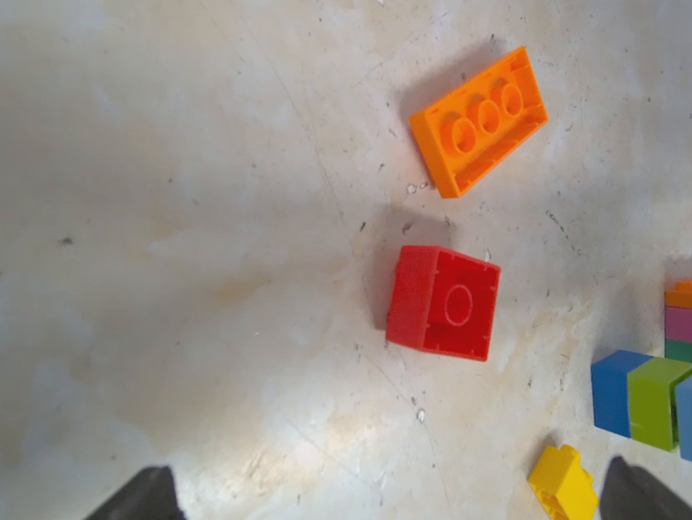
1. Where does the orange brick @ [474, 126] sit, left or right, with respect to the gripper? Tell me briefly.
Going by the photo, right.
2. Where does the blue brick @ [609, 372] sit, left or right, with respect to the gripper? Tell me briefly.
Going by the photo, right.
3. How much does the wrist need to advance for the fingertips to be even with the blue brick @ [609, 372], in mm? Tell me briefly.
109 mm in the pointing direction.
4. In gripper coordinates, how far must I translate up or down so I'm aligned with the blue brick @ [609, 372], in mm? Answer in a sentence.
It's 77 mm down.
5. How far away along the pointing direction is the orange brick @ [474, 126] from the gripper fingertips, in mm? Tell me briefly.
About 106 mm, forward only.
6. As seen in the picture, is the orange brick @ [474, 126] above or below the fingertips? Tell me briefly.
The orange brick @ [474, 126] appears above the fingertips in the picture.
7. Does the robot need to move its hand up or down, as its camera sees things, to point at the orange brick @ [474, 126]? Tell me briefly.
Up from the camera's view.
